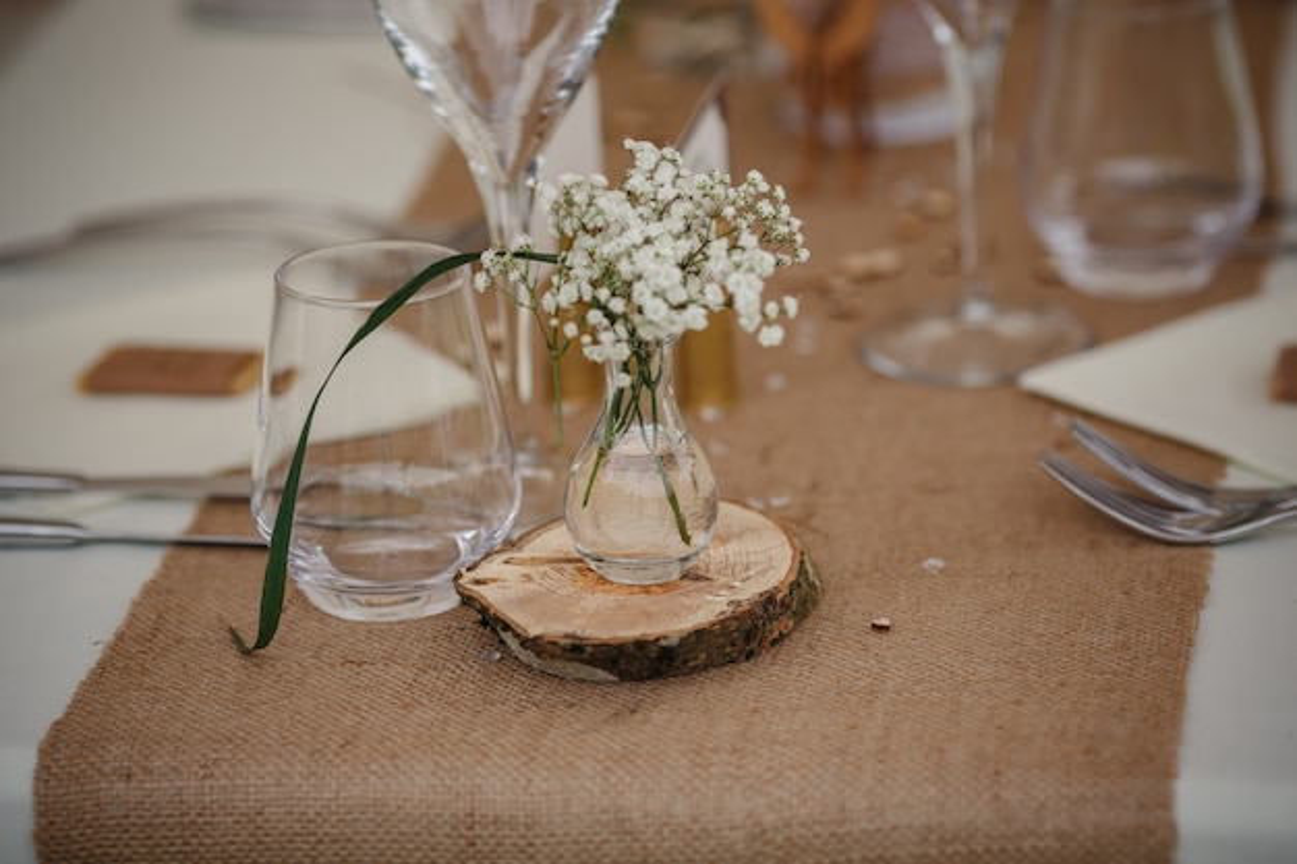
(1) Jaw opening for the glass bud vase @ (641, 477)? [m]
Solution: 0.04 meters.
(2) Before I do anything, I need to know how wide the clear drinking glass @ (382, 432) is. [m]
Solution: 0.07 meters.
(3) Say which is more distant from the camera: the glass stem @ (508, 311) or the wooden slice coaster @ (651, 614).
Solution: The glass stem.
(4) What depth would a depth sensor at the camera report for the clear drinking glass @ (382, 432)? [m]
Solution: 0.76 meters.
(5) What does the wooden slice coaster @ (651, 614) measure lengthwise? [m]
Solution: 0.10 meters.
